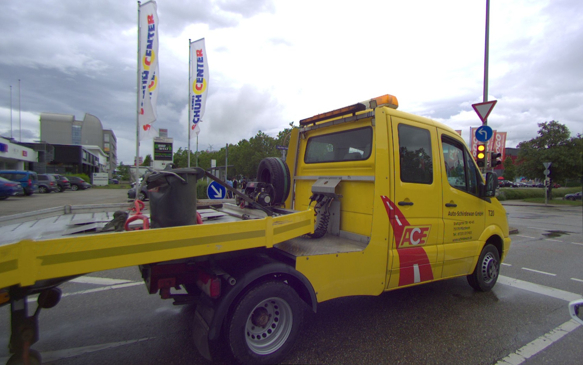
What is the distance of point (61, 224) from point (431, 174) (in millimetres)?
3874

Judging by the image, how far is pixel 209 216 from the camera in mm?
2850

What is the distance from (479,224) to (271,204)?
121 inches

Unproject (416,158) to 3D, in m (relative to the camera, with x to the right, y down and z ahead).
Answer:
(1.45, -0.29, 3.53)

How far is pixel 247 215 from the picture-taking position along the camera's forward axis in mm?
3036

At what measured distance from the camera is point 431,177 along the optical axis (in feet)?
11.8

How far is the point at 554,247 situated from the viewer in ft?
24.6

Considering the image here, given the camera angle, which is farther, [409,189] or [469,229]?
[469,229]

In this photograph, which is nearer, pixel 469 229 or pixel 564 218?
pixel 469 229

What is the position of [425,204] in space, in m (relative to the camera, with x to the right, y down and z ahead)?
(1.54, 0.22, 3.50)

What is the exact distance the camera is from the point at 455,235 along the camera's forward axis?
12.7 feet

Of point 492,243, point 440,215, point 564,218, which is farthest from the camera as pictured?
point 564,218

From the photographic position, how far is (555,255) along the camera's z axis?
656 centimetres

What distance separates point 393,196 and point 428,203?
65 cm

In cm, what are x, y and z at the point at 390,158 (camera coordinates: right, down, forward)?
(104, -27, 322)

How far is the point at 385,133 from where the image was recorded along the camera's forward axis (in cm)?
322

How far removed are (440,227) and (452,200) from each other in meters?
0.43

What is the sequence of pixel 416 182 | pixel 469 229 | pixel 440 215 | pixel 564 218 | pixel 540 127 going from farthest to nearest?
pixel 540 127 → pixel 564 218 → pixel 469 229 → pixel 440 215 → pixel 416 182

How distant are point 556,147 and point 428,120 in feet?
142

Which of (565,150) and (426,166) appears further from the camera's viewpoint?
(565,150)

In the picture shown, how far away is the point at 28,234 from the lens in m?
3.08

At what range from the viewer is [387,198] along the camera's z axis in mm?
3176

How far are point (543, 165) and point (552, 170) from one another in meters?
4.94
